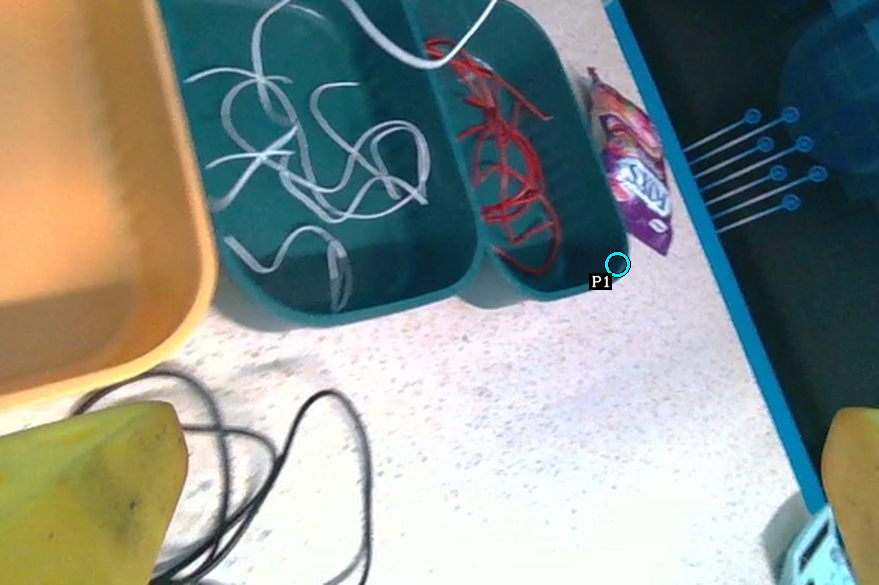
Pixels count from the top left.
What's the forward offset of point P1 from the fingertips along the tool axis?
0.350m.
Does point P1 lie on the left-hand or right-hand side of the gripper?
Right.
